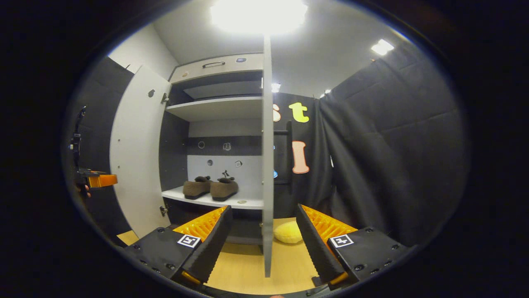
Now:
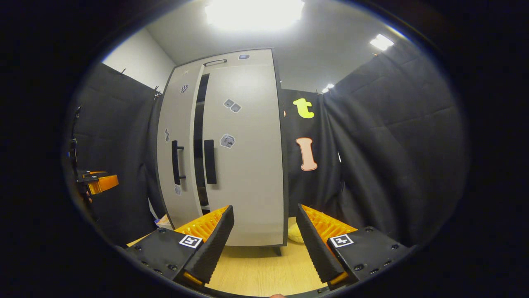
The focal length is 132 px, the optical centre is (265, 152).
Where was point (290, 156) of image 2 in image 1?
[282, 158]
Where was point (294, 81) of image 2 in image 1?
[292, 85]
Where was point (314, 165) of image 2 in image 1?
[306, 168]
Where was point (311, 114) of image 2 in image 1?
[306, 118]
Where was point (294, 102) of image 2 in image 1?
[290, 106]
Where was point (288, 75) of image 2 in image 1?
[286, 79]
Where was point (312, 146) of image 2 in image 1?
[305, 149]
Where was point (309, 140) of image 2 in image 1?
[302, 144]
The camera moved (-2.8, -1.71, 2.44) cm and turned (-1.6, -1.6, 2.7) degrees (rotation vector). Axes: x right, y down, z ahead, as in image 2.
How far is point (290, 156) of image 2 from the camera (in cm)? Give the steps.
In image 1: (282, 158)
Lens distortion: small
Corrected for the turn = (282, 158) rotated by (1.6, 1.6, -2.7) degrees = (286, 153)
Parallax in x = 286 - 290 = -4 px, too small to triangulate
Depth ≈ 111.1 cm
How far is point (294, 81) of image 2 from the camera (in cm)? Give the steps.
In image 1: (292, 85)
Lens distortion: too large to triangulate
Depth ≈ 133.7 cm
